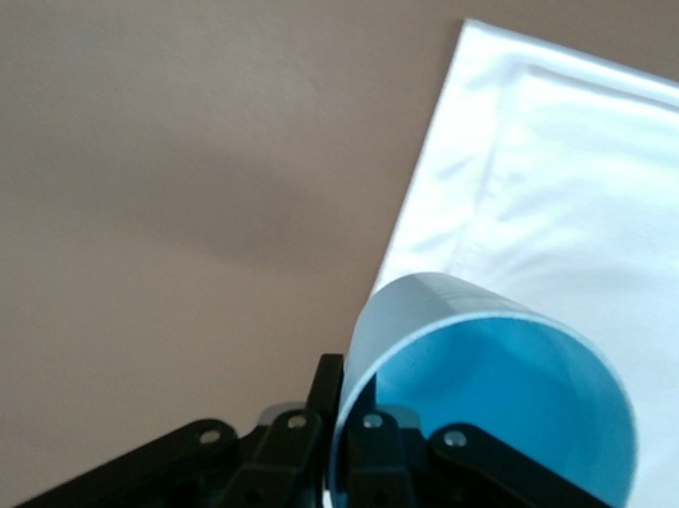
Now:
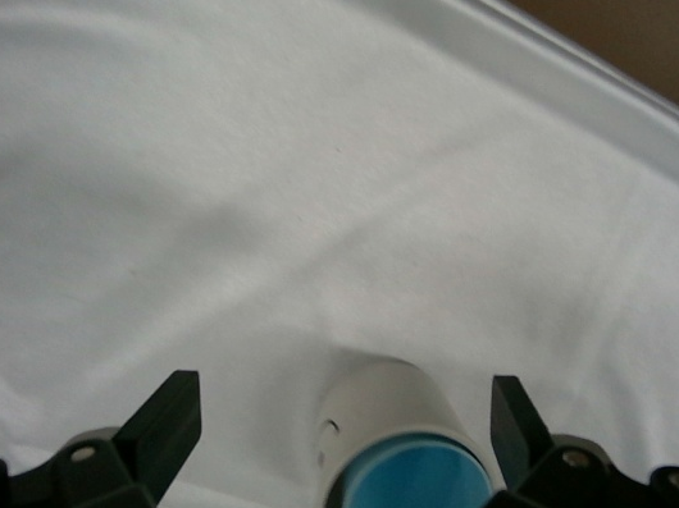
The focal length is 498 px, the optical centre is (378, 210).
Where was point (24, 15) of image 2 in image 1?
[550, 268]
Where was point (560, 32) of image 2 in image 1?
out of view
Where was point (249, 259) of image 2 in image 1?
out of view
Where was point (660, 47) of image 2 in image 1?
out of view
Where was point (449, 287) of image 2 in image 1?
out of view
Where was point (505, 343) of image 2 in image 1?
out of view
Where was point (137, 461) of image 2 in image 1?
on the gripper
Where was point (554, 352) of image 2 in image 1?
out of view
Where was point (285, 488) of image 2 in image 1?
out of view
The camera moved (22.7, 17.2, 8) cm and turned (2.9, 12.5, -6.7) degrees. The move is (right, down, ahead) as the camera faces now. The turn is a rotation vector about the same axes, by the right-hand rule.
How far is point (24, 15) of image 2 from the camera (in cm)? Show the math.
In image 1: (550, 268)
Lens distortion: small
Without the rotation = (550, 268) rotated by (-2.9, -12.5, 6.7) degrees = (427, 303)
Parallax in x = 427 - 24 = 403 px
Pixels from centre = 427 - 378 = 49 px
Depth = (focal length * move right - pixels from centre * move ahead) / parallax = (498 * 22.7 - 49 * 8) / 403 = (11304.6 - 392) / 403 = 10912.6 / 403 = 27.1 cm
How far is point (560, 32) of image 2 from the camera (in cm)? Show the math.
In image 1: out of view, so can't triangulate
Depth ~ 31.2 cm
